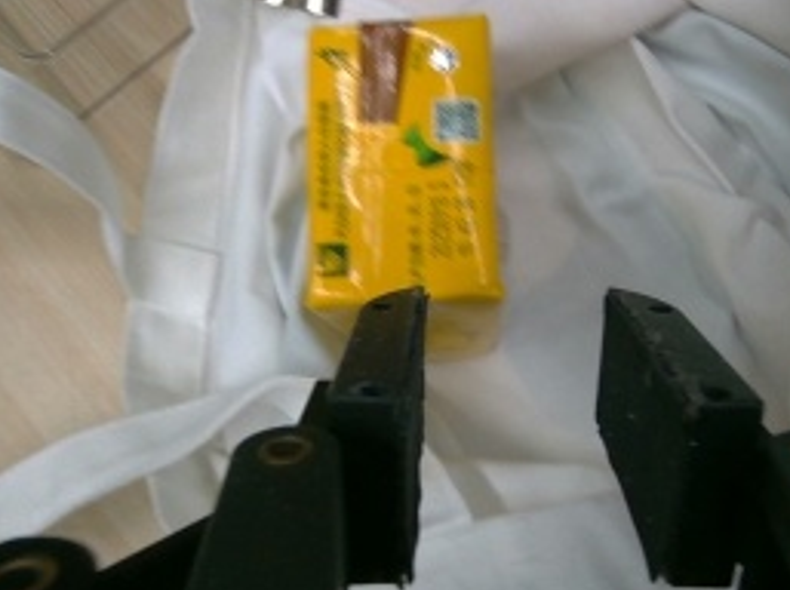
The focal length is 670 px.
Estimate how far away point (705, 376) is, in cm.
7.6
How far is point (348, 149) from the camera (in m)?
0.138
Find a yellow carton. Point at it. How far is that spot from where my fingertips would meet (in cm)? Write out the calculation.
Where the fingertips would meet: at (500, 343), depth ~ 11.2 cm
Yellow carton: at (401, 99), depth ~ 13.9 cm
Ahead = object depth - fingertip depth = 13.9 - 11.2 = 2.7 cm
Right of the fingertips ~ -1.8 cm
Down from the fingertips ~ -4.9 cm
Total distance = sqrt(ahead**2 + right**2 + down**2) = sqrt(2.7**2 + (-1.8)**2 + (-4.9)**2) = 5.9 cm
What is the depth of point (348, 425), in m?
0.073
